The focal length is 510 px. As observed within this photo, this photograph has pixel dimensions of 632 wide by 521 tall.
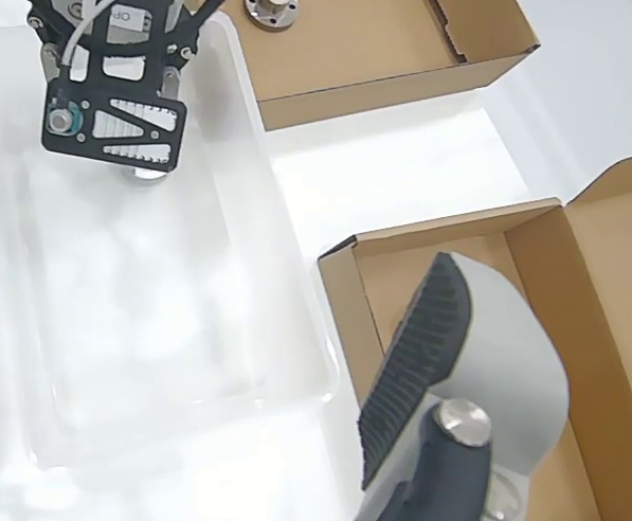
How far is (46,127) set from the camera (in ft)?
0.709

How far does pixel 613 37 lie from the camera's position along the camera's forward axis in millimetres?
1597

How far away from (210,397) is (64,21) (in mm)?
290

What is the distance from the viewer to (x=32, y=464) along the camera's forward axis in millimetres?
338

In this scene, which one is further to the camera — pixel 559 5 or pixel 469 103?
pixel 559 5

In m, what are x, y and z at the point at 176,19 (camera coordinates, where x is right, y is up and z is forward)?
(-0.070, 0.121, 0.244)

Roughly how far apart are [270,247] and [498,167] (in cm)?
29.4

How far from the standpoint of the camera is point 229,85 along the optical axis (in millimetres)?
387

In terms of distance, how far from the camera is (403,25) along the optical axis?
56.8 centimetres

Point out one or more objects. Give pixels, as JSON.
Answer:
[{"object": "clear plastic tray", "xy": [286, 243]}]

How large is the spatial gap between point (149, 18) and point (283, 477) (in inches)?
13.58

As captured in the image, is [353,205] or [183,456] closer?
[183,456]

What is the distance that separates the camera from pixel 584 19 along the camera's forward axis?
61.73 inches

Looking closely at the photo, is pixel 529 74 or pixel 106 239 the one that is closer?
pixel 106 239

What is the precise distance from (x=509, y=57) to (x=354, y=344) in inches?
12.74

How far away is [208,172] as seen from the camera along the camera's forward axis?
438mm

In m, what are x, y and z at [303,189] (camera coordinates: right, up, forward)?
(-0.014, 0.061, 0.473)

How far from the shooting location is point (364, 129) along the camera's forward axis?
0.516 meters
